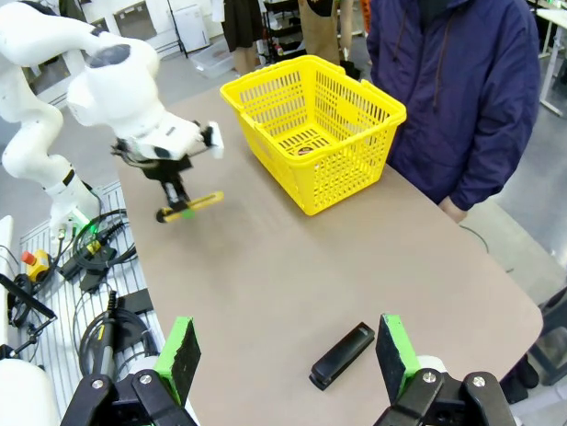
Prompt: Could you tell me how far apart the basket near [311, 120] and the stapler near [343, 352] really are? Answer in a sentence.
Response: The segment joining the basket near [311, 120] and the stapler near [343, 352] has a length of 61.3 centimetres.

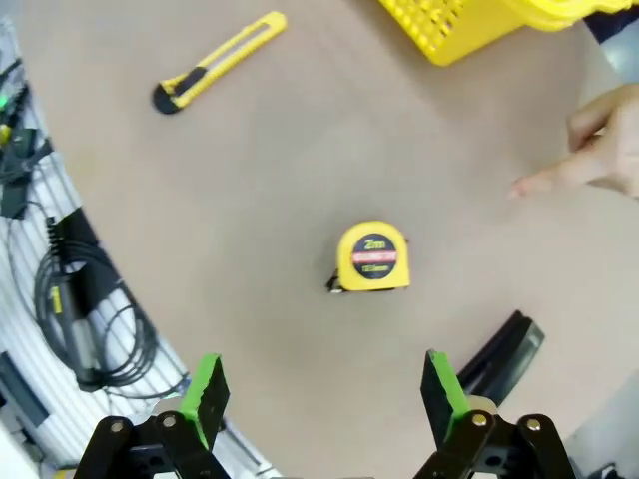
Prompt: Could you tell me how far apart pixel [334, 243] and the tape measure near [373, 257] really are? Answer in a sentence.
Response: The segment joining pixel [334, 243] and the tape measure near [373, 257] has a length of 4.0 centimetres.

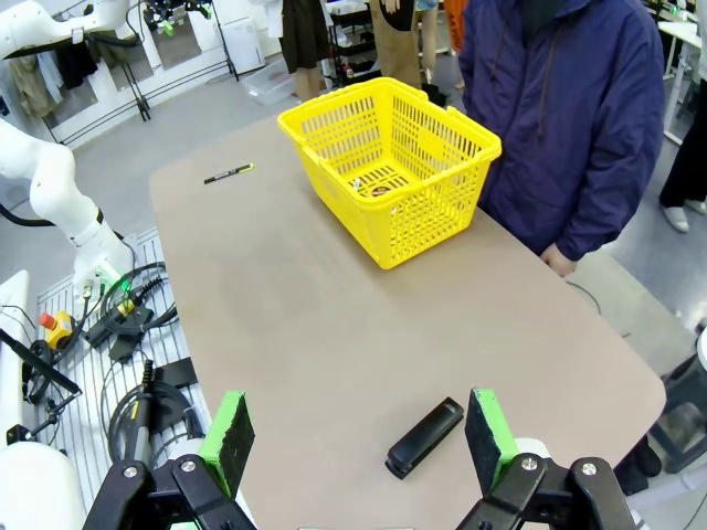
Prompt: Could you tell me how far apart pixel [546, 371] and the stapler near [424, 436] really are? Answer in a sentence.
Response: The segment joining pixel [546, 371] and the stapler near [424, 436] has a length of 21.2 centimetres.

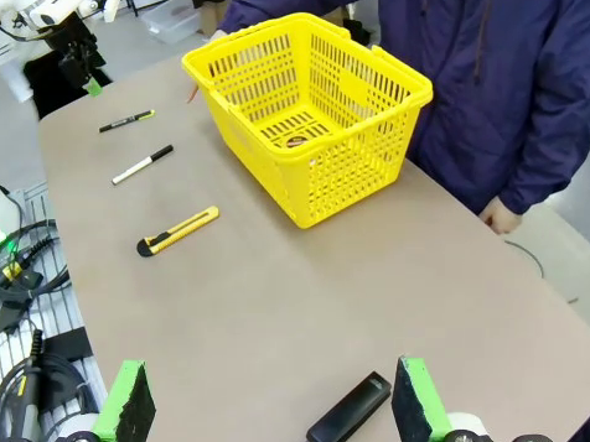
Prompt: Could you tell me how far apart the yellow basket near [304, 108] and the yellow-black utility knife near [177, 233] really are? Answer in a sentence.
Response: The segment joining the yellow basket near [304, 108] and the yellow-black utility knife near [177, 233] has a length of 36.6 centimetres.

